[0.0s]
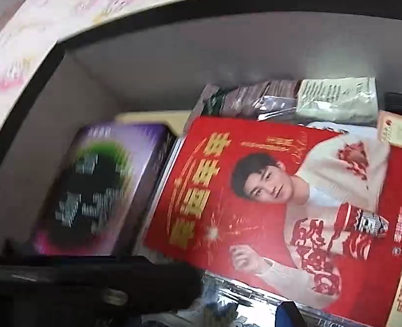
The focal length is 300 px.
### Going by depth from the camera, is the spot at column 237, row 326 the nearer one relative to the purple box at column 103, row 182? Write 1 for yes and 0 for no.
1

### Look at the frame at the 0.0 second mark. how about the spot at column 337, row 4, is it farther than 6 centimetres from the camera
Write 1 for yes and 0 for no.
1

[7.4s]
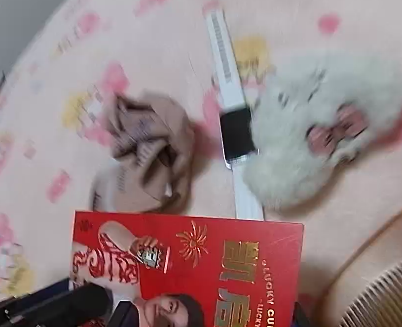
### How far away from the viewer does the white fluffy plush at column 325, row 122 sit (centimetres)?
Roughly 13.7 centimetres

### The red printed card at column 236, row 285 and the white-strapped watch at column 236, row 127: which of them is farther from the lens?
The white-strapped watch

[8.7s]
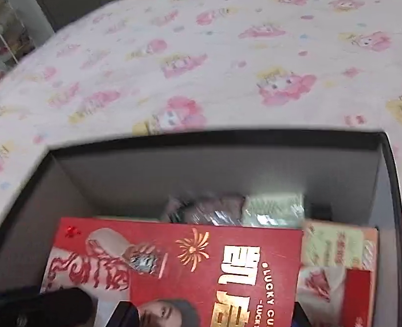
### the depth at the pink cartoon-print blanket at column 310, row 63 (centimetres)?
Roughly 41.8 centimetres

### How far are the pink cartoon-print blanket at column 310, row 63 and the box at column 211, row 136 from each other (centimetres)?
Roughly 28.4 centimetres

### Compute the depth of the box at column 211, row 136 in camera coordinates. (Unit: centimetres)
Roughly 21.9 centimetres

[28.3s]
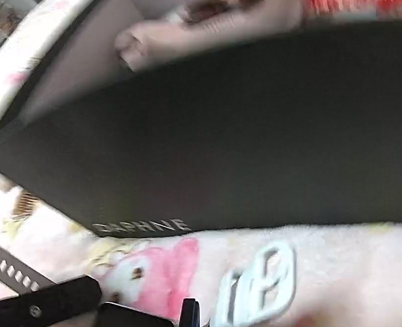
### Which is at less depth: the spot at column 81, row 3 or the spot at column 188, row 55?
The spot at column 188, row 55

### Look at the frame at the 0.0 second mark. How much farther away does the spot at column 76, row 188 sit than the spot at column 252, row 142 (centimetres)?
Roughly 5.1 centimetres

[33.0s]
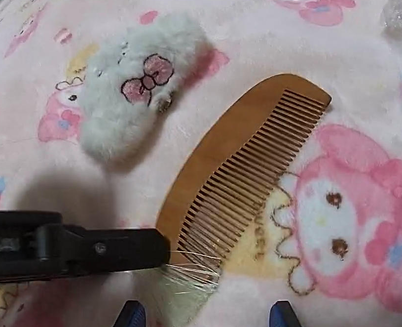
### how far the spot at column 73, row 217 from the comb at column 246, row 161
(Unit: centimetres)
Roughly 10.6 centimetres

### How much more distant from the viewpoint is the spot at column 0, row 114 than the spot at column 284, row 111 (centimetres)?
Roughly 10.6 centimetres

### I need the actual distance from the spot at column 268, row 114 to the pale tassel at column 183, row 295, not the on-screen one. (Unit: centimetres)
Roughly 9.9 centimetres

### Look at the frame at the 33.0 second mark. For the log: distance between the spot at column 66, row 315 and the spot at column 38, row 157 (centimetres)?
Roughly 12.0 centimetres

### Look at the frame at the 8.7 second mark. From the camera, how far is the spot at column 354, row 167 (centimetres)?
Roughly 19.1 centimetres

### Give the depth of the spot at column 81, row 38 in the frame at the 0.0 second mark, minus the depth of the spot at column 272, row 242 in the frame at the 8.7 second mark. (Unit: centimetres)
11.0 centimetres

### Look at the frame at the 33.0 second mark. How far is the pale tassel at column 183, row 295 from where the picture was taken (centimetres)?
Roughly 12.5 centimetres

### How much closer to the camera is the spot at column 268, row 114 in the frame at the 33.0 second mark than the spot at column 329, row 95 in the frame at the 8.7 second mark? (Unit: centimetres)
19.8 centimetres

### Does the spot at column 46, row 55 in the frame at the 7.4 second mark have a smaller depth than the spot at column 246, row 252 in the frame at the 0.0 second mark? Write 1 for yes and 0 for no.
0

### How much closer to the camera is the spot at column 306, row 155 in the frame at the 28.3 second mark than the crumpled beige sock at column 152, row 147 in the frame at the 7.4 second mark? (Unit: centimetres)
7.7 centimetres

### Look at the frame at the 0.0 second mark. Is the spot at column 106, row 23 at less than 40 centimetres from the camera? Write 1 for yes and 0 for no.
1

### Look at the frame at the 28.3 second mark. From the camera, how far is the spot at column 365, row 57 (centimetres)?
Roughly 7.3 centimetres

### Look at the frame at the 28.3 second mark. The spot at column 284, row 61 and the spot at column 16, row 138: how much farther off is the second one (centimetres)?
Roughly 4.9 centimetres

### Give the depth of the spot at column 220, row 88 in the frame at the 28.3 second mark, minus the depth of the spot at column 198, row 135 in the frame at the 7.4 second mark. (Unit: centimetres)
-11.4 centimetres

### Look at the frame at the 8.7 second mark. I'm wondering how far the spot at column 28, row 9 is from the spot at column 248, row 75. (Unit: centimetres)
Roughly 276.4 centimetres

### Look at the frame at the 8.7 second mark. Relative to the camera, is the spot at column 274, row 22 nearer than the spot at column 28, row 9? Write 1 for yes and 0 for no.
1

